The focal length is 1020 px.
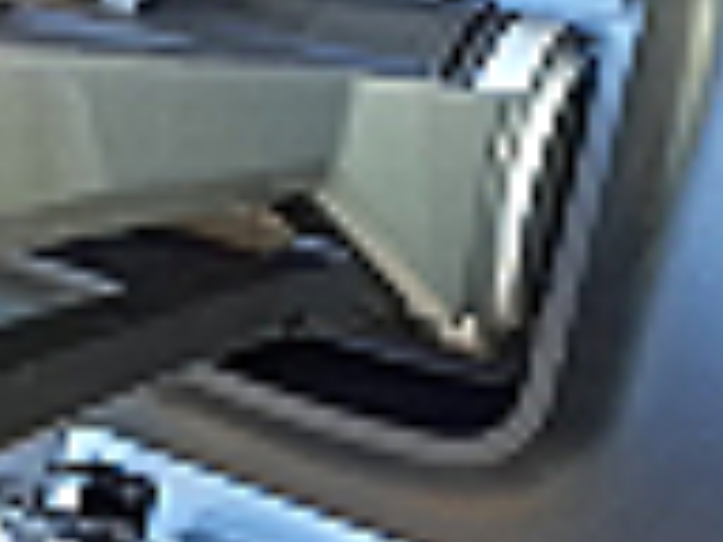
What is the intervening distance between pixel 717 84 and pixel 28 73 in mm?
280

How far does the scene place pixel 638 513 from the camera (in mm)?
384

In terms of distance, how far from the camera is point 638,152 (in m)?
0.37

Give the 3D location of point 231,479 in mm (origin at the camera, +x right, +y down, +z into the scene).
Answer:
(-56, 91, 463)

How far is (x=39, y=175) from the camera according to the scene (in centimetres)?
16.4

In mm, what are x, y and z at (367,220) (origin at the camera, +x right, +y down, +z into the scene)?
(2, -14, 278)

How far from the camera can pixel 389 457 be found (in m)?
0.42

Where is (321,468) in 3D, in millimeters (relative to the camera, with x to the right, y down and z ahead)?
(-16, 82, 438)

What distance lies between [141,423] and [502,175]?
0.24 m

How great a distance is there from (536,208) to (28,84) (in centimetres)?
20.3

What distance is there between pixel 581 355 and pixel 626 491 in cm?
5.4

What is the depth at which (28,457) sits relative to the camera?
0.51m

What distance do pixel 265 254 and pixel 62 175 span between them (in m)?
0.12

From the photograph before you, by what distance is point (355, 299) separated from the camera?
0.984 ft

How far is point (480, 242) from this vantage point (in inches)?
12.58

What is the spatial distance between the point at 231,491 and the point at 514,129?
0.23m

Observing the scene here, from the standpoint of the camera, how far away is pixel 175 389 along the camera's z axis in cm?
47.2

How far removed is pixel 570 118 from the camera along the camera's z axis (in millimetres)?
331
